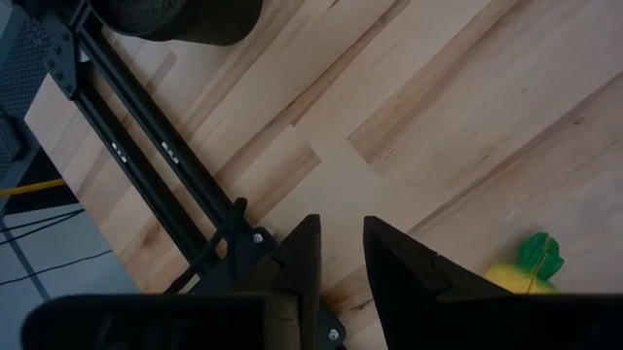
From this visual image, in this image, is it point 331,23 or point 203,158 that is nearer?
point 331,23

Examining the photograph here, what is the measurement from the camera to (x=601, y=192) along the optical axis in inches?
8.46

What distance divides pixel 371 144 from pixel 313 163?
55 millimetres

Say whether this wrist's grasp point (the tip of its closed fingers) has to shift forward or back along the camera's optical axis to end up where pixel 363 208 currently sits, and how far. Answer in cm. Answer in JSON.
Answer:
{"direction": "forward", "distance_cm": 16.6}

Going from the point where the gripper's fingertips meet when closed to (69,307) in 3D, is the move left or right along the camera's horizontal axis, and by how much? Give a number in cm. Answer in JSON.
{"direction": "left", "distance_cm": 3.7}

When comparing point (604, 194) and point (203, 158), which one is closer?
point (604, 194)

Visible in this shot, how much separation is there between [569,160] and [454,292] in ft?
0.740

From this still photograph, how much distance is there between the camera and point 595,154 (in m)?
0.214

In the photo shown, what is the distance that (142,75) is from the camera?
0.344 metres

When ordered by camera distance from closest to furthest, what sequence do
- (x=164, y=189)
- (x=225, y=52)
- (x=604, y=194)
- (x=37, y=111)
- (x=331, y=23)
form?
(x=604, y=194) → (x=331, y=23) → (x=225, y=52) → (x=164, y=189) → (x=37, y=111)

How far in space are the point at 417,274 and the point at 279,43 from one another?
0.873 ft

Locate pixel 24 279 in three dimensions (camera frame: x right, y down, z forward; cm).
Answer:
(-166.8, 58.6, 180.1)

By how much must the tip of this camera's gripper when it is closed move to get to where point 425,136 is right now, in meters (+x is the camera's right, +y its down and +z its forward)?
(0.079, -0.052, 0.141)

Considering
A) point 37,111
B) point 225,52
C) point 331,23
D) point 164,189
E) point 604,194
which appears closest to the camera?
point 604,194

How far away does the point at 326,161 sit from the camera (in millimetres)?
282

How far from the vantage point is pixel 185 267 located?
354 mm

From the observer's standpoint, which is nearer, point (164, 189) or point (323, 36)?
point (323, 36)

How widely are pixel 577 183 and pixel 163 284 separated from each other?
41.3 cm

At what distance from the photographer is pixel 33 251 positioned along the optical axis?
173.9cm

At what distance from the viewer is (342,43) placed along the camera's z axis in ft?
0.870

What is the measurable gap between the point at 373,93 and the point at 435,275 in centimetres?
21.7

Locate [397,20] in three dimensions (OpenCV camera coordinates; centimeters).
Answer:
(6.6, -12.4, 24.8)

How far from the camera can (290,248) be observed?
0.078 meters

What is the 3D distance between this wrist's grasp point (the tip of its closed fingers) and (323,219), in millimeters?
181

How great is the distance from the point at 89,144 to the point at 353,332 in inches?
14.94

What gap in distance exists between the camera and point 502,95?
9.00 inches

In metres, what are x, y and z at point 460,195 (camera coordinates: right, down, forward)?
(0.115, 0.014, 0.246)
